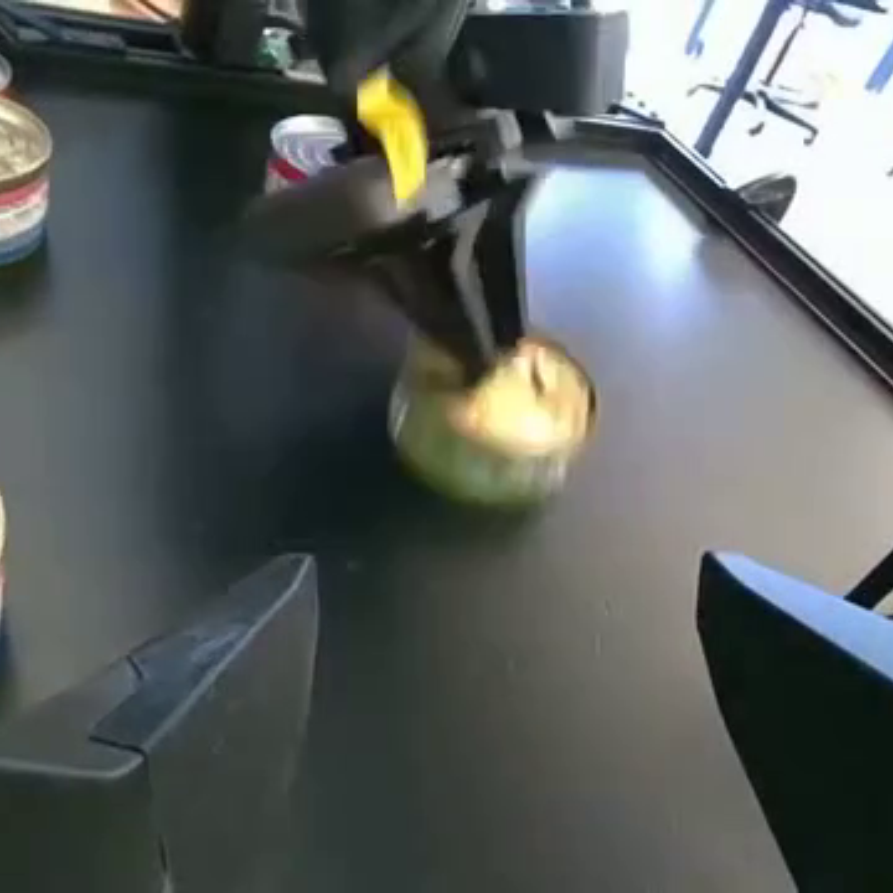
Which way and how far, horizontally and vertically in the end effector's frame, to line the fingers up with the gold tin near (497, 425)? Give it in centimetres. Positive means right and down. 1.2, 4.4
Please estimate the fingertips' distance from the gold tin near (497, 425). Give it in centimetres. 20.3
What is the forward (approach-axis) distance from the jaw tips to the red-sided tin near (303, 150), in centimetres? 36.9
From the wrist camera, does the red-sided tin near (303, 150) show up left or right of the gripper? left
